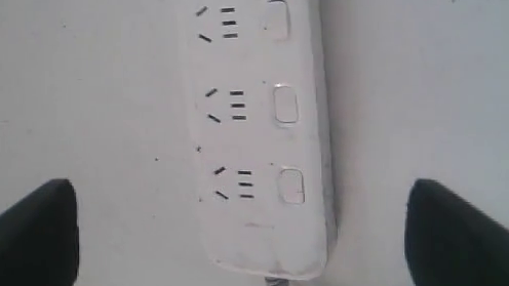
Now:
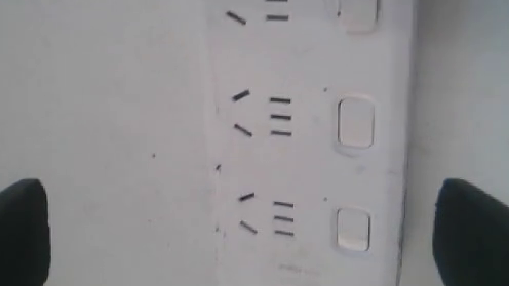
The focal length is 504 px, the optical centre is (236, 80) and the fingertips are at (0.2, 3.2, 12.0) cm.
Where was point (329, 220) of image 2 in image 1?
[276, 181]
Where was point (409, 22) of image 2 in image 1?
[309, 31]
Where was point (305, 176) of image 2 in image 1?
[257, 148]
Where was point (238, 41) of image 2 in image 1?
[206, 54]
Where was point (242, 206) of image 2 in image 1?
[216, 178]
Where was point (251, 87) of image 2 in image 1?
[217, 86]
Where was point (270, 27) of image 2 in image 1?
[226, 42]
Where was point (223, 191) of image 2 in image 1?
[202, 167]
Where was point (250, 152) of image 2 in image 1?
[220, 134]
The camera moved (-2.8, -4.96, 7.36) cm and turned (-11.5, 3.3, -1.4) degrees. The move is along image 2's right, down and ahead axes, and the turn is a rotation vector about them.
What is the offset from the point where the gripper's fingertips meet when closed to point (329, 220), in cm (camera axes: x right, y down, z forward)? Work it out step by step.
Match in image 1: (276, 181)
Lens distortion: small
Without the rotation = (276, 181) rotated by (11.5, -3.3, 1.4) degrees = (245, 79)
Parallax in y = 79 − 220 = -141 px
Pixels from centre = 79 − 80 = -1 px
Depth = (focal length × move down − pixels from centre × move ahead) ÷ parallax = (504 × (-4.96) − (-1) × 7.36) ÷ (-141) = (-2499.84 − (-7.36)) ÷ (-141) = -2492.48 ÷ (-141) = 17.7 cm
Right of the camera = (x − centre x) × depth ÷ focal length = (329 − 236) × 17.7 ÷ 504 = 3.3 cm
Down from the camera = (y − centre y) × depth ÷ focal length = (220 − 80) × 17.7 ÷ 504 = 4.9 cm
Offset = (right, down, depth) − fingertips = (3.3, 4.9, 17.7) − (0.2, 3.2, 12.0) = (3.1, 1.7, 5.7) cm
Is that point where the fingertips would close? no
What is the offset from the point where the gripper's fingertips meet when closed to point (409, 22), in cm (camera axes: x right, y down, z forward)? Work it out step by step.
Match in image 1: (309, 31)
Lens distortion: small
Without the rotation = (309, 31) rotated by (11.5, -3.3, 1.4) degrees = (284, -72)
Parallax in x = 284 − 409 = -125 px
Pixels from centre = 284 − 236 = 48 px
Depth = (focal length × move right − pixels from centre × move ahead) ÷ parallax = (504 × (-2.8) − 48 × 7.36) ÷ (-125) = (-1411.2 − 353.28) ÷ (-125) = -1764.48 ÷ (-125) = 14.1 cm
Right of the camera = (x − centre x) × depth ÷ focal length = (409 − 236) × 14.1 ÷ 504 = 4.8 cm
Down from the camera = (y − centre y) × depth ÷ focal length = (22 − 80) × 14.1 ÷ 504 = -1.6 cm
Offset = (right, down, depth) − fingertips = (4.8, -1.6, 14.1) − (0.2, 3.2, 12.0) = (4.6, -4.8, 2.1) cm
Is that point where the fingertips would close? no
